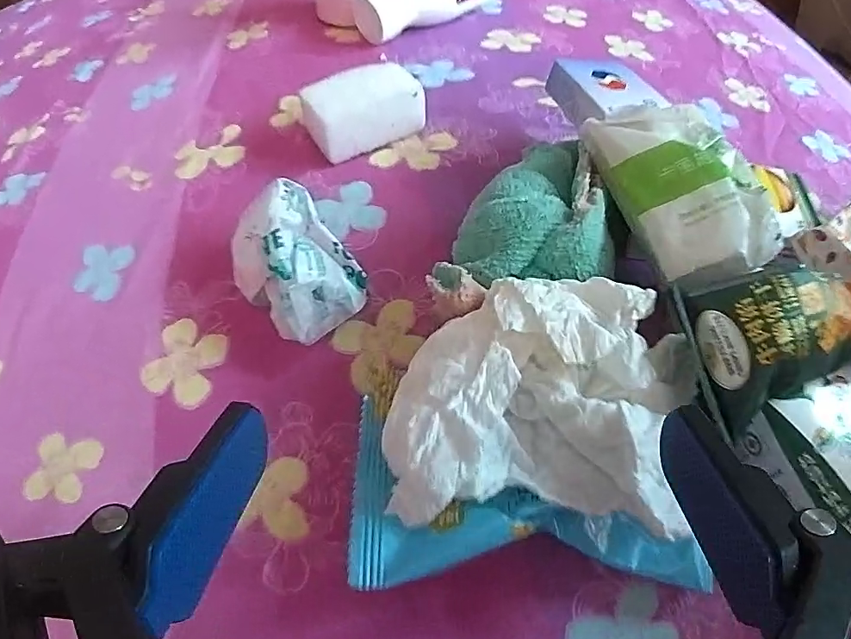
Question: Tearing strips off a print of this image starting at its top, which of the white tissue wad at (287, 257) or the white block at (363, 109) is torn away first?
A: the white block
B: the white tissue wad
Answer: A

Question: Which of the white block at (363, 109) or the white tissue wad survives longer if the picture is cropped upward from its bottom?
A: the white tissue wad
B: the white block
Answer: B

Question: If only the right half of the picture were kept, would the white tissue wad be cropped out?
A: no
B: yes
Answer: B

